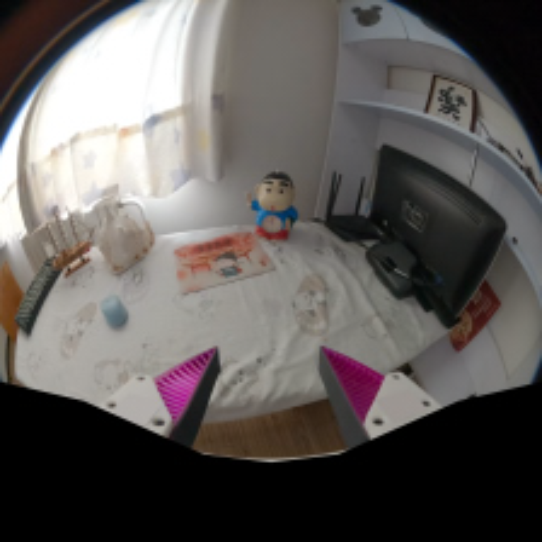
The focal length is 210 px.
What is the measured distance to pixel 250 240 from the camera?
67.3 cm

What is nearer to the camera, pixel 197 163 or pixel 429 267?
pixel 429 267

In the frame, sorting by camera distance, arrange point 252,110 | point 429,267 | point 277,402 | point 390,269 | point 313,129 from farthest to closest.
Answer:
1. point 313,129
2. point 252,110
3. point 390,269
4. point 429,267
5. point 277,402

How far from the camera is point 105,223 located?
0.470 m

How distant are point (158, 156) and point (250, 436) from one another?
1.352m

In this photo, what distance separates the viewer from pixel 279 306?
49.7 cm

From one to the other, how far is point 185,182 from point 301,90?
613 mm

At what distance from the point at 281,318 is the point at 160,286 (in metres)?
0.318

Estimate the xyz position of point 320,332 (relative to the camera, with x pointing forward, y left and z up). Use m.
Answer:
(0.452, -0.111, -0.140)

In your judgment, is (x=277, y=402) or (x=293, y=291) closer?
(x=277, y=402)

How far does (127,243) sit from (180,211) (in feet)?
1.331

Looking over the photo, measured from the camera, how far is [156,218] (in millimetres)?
834

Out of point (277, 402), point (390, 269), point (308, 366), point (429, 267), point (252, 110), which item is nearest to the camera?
point (277, 402)

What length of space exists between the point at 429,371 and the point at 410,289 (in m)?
0.339

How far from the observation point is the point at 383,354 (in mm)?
415

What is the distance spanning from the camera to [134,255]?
1.757 ft

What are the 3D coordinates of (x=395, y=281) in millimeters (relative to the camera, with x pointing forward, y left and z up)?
(545, -365, -34)

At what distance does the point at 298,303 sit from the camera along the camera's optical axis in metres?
0.509

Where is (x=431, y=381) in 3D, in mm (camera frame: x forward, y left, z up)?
(492, -566, -391)

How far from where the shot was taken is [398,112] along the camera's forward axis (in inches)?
17.59

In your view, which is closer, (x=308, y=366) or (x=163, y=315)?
(x=308, y=366)

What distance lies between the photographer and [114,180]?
645 mm

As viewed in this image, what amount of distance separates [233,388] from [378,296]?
457 millimetres
